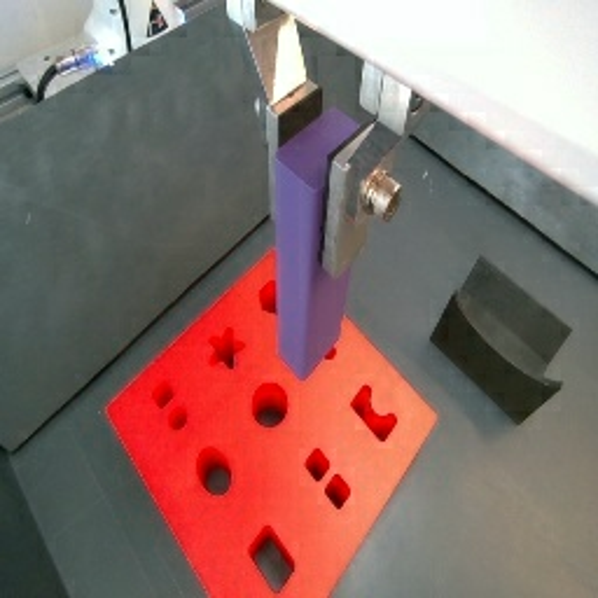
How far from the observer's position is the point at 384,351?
44.4 centimetres

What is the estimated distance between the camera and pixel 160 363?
370 millimetres

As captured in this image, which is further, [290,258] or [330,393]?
[330,393]

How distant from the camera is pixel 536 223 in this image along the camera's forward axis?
0.537 m

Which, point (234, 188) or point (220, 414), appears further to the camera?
point (234, 188)

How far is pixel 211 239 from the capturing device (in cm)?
48.0

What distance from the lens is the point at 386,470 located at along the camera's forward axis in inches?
13.13

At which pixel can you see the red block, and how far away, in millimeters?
(234, 480), 325 millimeters

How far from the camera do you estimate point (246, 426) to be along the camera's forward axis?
1.134 ft

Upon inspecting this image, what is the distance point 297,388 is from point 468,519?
7.80 inches

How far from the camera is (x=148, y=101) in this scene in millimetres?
424

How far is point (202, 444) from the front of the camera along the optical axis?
33.6 centimetres

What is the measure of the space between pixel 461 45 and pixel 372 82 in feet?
0.133

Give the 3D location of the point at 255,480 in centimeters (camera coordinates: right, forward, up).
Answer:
(-3.2, 32.5, -11.9)

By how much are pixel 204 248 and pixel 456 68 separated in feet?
1.417

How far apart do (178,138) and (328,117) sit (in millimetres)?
350

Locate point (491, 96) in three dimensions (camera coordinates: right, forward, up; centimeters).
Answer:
(3.7, 6.7, 2.8)

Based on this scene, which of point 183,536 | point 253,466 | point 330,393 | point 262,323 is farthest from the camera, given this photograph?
point 262,323
